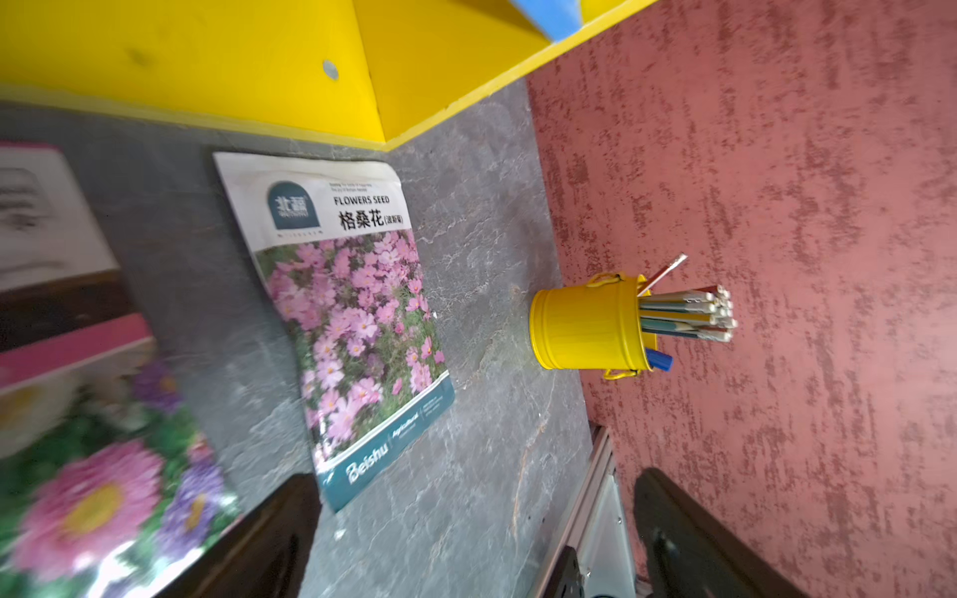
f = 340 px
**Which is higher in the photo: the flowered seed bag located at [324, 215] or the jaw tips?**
In the photo, the flowered seed bag located at [324, 215] appears higher than the jaw tips.

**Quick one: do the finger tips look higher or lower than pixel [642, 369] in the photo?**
In the photo, the finger tips appear lower than pixel [642, 369].

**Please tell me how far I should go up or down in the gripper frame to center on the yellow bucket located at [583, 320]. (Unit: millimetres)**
The gripper should go 90 mm down.

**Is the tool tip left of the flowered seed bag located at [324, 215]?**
no

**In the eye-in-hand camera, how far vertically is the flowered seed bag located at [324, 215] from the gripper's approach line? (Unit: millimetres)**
41 mm up in the tool frame.

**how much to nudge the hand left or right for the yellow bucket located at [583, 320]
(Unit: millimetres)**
Around 113 mm to the right.

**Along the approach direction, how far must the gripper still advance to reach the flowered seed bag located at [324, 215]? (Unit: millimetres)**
Estimated 124 mm.

